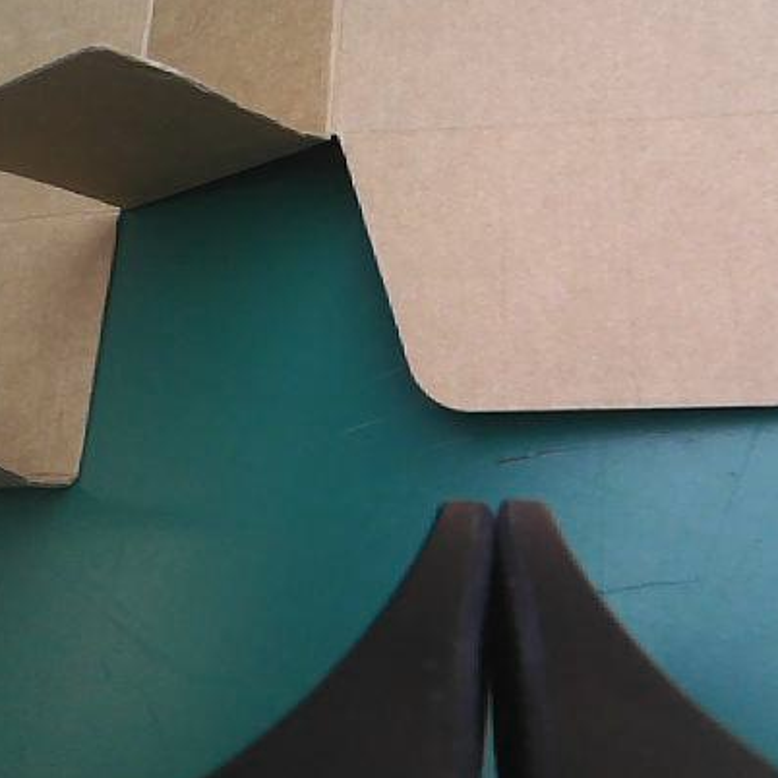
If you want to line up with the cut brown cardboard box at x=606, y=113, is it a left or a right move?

right

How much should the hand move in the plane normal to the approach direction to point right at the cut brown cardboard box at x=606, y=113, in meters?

0.041 to the right, then 0.023 up

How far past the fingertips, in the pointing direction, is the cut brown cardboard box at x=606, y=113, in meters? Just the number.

0.227

